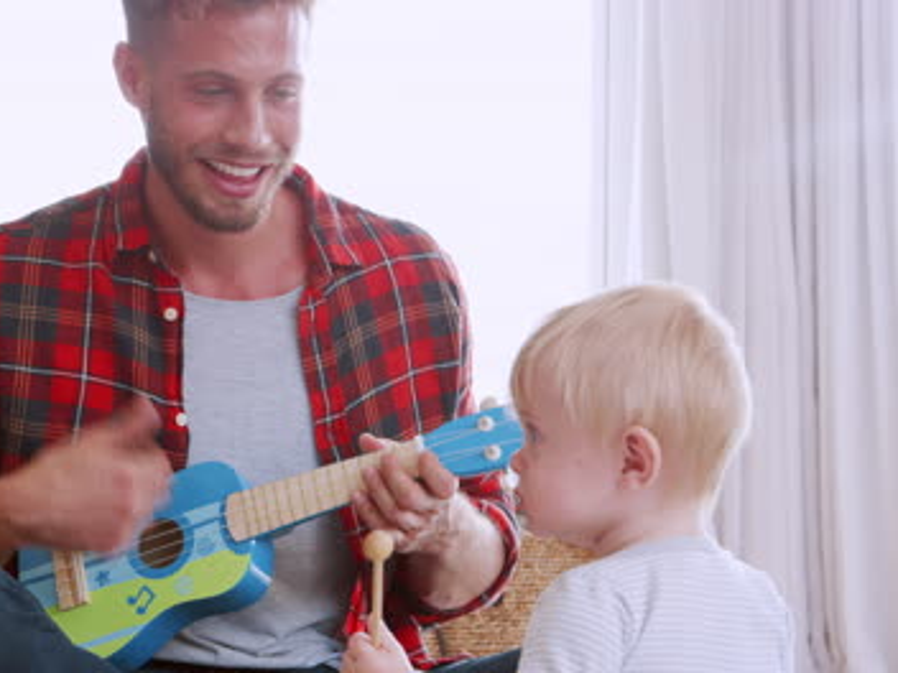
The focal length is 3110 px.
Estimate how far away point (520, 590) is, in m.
3.670
